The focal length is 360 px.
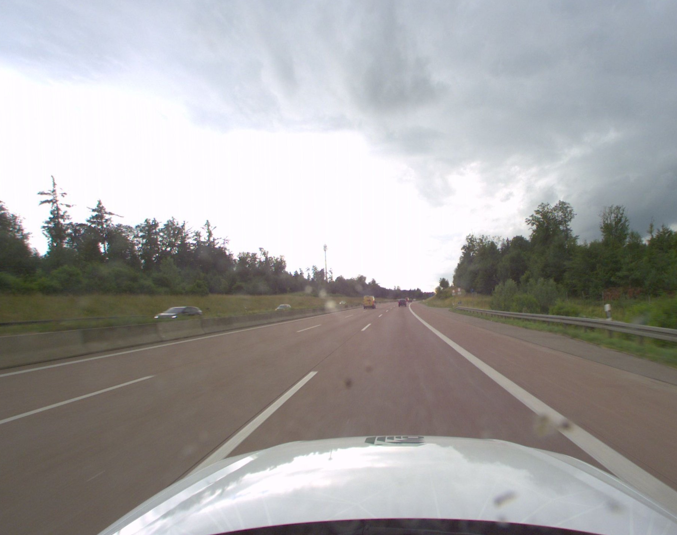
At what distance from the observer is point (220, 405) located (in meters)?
5.62

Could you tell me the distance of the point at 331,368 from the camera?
827 centimetres

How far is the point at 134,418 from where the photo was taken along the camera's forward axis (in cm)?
515

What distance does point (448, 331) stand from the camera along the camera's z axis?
674 inches

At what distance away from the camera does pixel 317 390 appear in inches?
245

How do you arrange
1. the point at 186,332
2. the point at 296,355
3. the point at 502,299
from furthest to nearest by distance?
the point at 502,299 → the point at 186,332 → the point at 296,355

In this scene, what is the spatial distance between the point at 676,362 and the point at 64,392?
1209 cm

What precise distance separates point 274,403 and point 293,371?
2662mm

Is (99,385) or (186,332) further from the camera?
(186,332)

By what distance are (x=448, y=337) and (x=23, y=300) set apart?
4313cm

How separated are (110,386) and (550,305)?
28.4m

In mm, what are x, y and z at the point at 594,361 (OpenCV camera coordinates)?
(6285, 2234, 7895)

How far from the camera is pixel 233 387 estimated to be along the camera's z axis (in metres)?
6.81

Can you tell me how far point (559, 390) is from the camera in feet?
17.8

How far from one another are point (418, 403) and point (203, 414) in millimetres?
3051

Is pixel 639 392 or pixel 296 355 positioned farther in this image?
pixel 296 355

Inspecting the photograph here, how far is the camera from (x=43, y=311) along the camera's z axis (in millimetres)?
38331

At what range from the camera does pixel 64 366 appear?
33.6ft

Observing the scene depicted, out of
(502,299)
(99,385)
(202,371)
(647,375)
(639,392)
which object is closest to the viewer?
(639,392)

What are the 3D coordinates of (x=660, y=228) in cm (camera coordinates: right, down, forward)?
(5823, -716, 5847)

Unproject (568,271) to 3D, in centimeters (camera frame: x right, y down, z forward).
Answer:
(3877, 55, 5592)

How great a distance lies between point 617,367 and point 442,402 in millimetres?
5007
